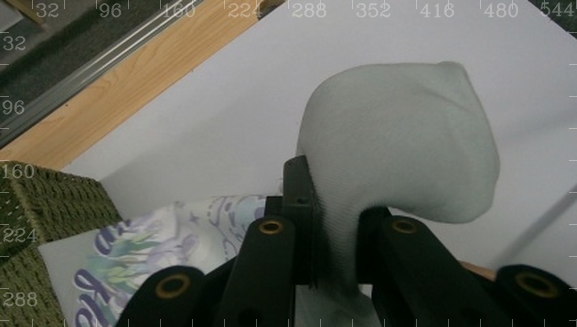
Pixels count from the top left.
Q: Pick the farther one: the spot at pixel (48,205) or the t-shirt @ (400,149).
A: The spot at pixel (48,205).
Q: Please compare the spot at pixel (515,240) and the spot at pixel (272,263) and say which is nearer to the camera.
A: That's the spot at pixel (272,263).
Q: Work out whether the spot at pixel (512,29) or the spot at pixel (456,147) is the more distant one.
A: The spot at pixel (512,29), I'd say.
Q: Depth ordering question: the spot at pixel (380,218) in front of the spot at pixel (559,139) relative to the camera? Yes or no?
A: Yes
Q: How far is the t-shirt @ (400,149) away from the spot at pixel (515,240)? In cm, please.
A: Roughly 32.3 cm in a straight line.
